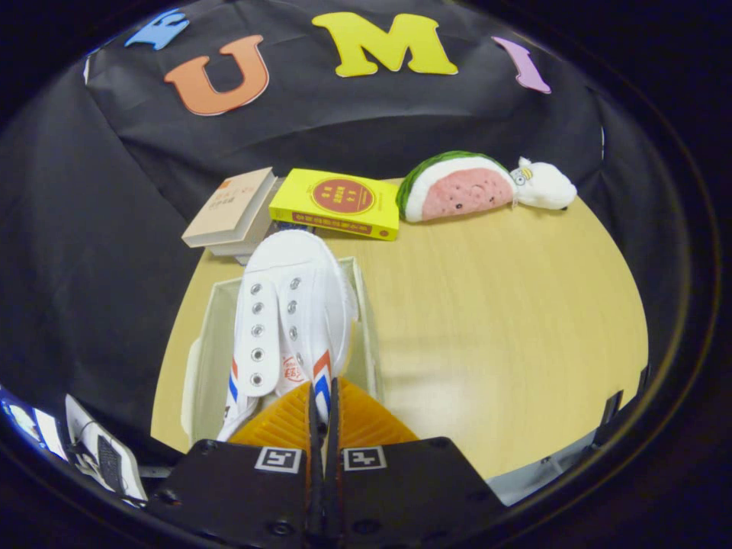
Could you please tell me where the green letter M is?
The letter M is actually yellow, and it is on the black cloth backdrop behind the table.
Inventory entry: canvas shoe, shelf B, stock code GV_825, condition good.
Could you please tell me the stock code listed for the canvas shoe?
GV_825
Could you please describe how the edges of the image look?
Dark and rounded, with fisheye distortion
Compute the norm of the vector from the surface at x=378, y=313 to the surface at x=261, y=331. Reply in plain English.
About 291 mm.
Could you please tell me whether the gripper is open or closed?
The gripper's orange fingers appear to be closed together.
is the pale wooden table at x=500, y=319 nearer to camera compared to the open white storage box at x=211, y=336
no
